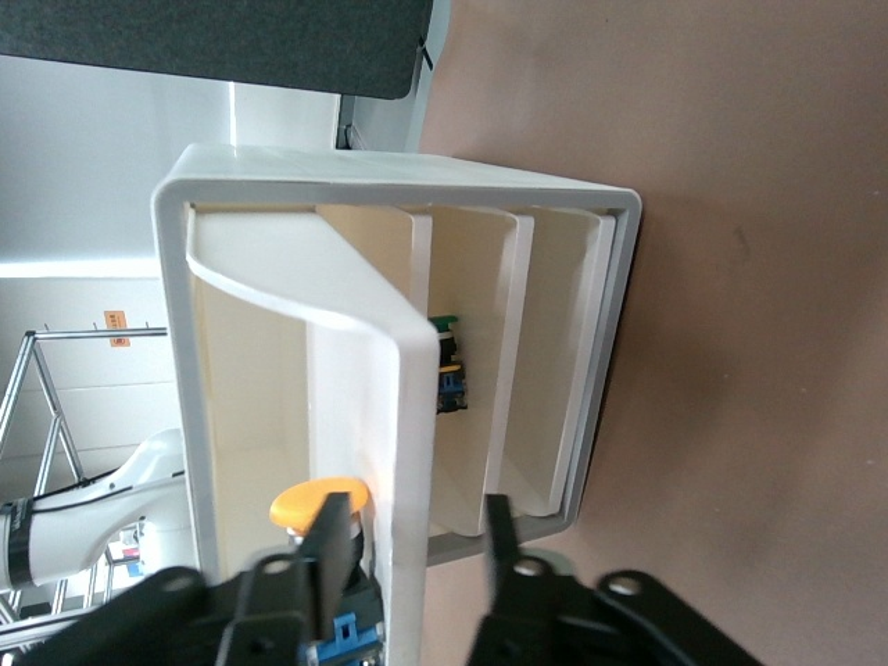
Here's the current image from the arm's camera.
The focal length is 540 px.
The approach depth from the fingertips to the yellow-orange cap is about 15 mm.
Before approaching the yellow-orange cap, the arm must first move 40 mm left and 5 mm up.
